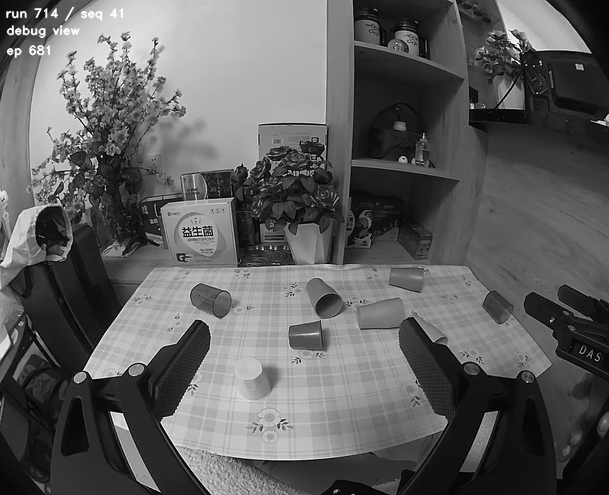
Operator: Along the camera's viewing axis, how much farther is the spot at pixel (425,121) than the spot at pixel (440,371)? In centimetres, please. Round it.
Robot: 72 centimeters
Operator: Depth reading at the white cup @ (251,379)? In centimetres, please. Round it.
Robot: 33 centimeters
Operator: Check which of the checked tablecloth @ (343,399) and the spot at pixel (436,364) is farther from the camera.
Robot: the checked tablecloth @ (343,399)
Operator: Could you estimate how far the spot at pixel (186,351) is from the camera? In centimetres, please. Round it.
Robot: 9 centimeters
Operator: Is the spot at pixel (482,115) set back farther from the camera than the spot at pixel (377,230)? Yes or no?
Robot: no
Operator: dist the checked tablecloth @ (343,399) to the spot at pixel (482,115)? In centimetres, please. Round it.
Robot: 88 centimeters
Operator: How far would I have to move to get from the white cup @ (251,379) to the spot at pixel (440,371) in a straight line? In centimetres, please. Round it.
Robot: 33 centimeters
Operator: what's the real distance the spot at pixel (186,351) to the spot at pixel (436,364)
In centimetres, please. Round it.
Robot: 10 centimeters
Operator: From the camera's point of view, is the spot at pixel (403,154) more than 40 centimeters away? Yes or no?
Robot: yes
